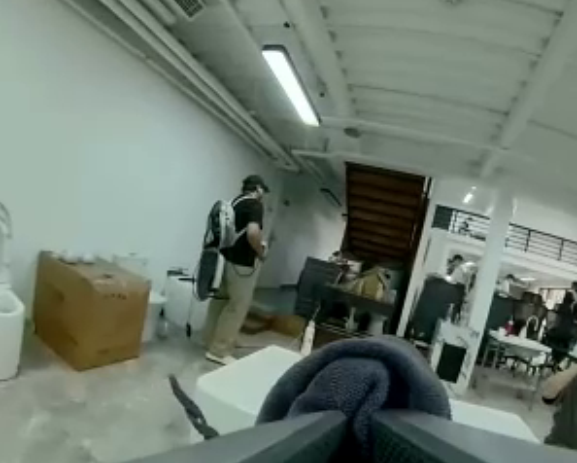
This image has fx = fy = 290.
Estimate depth: the spot at pixel (416, 74). Tell me briefly.
Answer:
The spot at pixel (416, 74) sits about 2.24 m away.
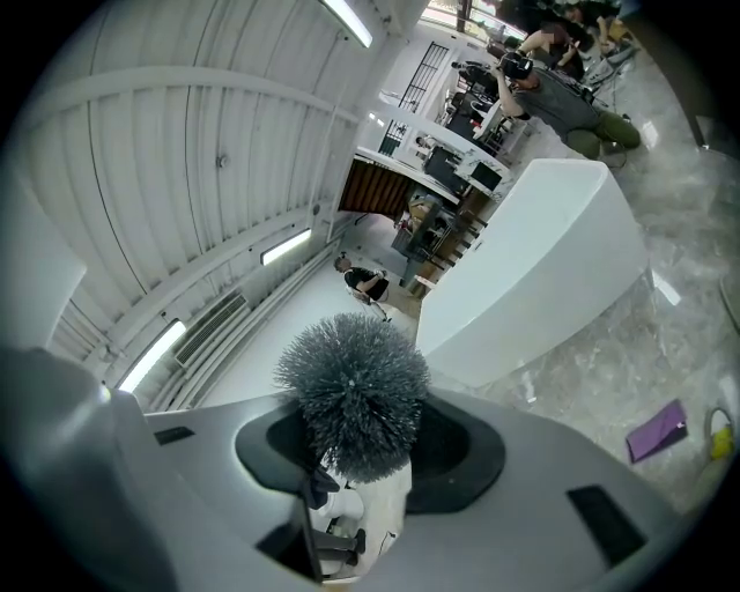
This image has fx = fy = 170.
Estimate depth: the spot at pixel (479, 288). Tell me briefly.
Answer:
The spot at pixel (479, 288) sits about 0.90 m away.
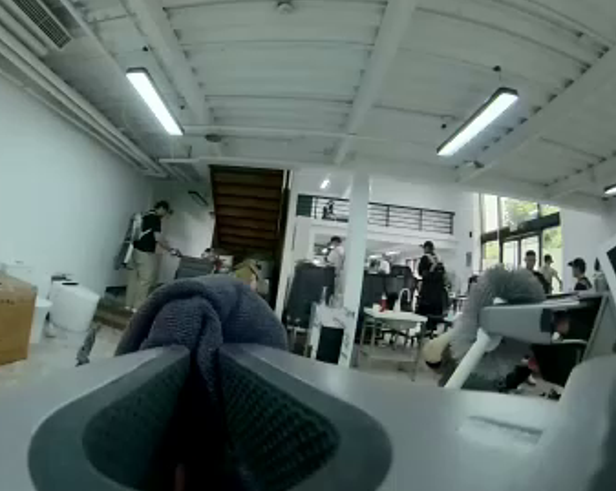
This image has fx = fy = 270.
Estimate depth: the spot at pixel (127, 146). Tell me briefly.
Answer:
The spot at pixel (127, 146) sits about 2.86 m away.
